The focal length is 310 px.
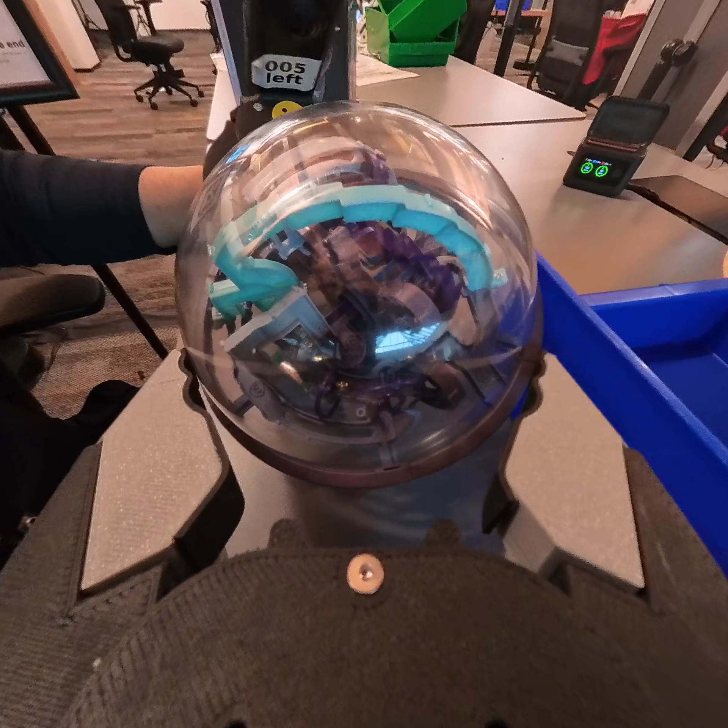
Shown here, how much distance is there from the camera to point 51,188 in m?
0.26

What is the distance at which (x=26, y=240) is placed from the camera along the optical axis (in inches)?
10.93

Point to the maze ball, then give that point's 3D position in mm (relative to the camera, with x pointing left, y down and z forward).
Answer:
(354, 291), at (3, -23, 99)

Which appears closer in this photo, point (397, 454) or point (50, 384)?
point (397, 454)

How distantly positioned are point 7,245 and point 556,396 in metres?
0.44

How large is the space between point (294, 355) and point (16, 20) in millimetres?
753

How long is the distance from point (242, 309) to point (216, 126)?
66.5 centimetres

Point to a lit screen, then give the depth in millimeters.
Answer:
(603, 165), 398 millimeters

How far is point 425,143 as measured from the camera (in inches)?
4.26

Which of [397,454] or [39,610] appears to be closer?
[39,610]

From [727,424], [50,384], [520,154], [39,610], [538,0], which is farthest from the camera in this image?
[538,0]

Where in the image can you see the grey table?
[492,102]

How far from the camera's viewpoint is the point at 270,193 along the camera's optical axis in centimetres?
10.1

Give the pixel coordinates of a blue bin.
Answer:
[650,354]

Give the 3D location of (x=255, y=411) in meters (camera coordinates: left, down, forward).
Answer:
(0.038, 0.017, 0.108)

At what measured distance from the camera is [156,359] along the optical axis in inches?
46.25

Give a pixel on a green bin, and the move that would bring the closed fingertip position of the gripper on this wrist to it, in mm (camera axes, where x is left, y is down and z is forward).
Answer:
(417, 31), offset (-150, -921, 706)

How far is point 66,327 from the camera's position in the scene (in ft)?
4.18

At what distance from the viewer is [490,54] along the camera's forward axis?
12.140 ft

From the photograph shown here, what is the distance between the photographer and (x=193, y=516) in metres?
0.06

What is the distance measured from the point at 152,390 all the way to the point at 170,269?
1.76 metres

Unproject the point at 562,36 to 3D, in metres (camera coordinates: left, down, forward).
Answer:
(-1.322, -2.178, 2.034)
